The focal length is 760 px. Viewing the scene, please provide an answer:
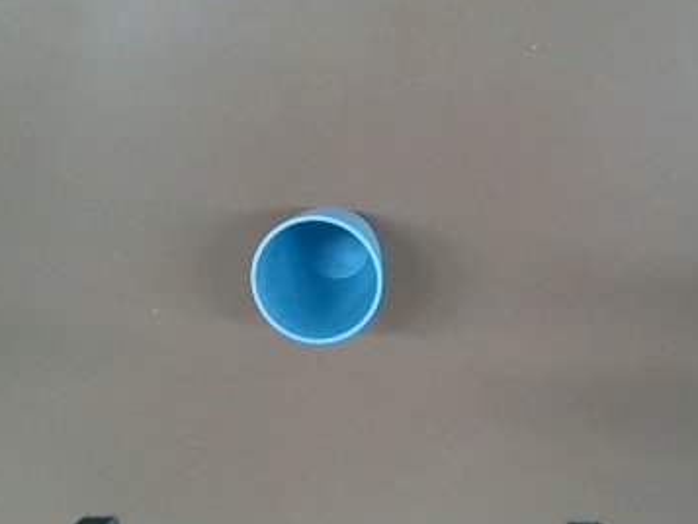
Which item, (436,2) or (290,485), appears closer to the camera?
(436,2)

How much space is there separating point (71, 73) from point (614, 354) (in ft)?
1.453

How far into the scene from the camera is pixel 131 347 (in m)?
0.591

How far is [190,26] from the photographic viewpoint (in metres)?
0.529

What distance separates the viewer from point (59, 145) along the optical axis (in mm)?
559

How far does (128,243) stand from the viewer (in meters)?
0.571

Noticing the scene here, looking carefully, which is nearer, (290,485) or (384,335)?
(384,335)

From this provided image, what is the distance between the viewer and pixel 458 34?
0.512 meters

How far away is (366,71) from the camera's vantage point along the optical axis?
20.63 inches

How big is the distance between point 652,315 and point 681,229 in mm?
67

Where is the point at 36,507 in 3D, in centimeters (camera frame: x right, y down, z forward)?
(-25.5, 20.1, 63.3)

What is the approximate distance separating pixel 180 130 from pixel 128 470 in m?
0.276

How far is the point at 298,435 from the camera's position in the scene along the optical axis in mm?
594

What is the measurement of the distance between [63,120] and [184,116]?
0.088 m

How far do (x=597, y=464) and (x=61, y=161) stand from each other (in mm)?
462

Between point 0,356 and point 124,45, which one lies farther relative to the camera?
point 0,356

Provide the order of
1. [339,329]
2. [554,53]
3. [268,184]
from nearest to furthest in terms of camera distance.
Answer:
[339,329] → [554,53] → [268,184]

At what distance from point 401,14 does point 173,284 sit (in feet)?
0.842

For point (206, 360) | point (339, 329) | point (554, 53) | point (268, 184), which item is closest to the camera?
point (339, 329)

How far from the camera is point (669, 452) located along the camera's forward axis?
567 millimetres

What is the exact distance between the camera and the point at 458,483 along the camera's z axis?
591 millimetres

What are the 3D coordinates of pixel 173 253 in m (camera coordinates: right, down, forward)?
(-0.129, -0.006, 0.569)

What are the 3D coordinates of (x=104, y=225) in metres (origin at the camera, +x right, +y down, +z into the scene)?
(-0.179, -0.027, 0.570)
